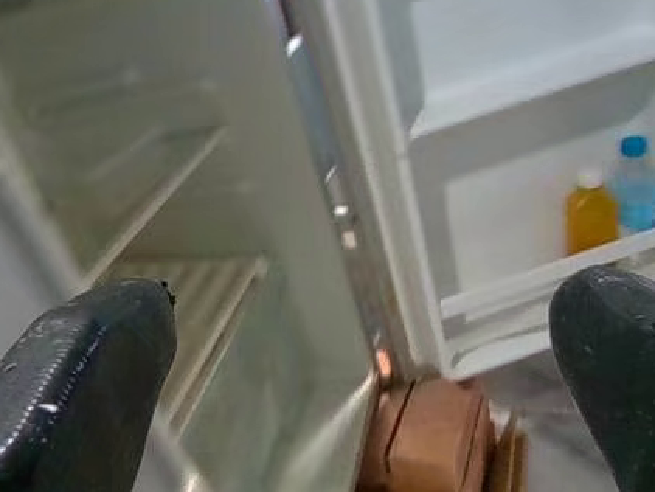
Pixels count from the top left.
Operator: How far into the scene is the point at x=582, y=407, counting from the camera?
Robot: 3.9 in
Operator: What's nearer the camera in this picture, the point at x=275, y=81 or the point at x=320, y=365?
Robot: the point at x=275, y=81
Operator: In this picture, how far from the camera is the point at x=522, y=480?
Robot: 37.8 in
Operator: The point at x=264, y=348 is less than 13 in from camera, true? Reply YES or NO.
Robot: NO
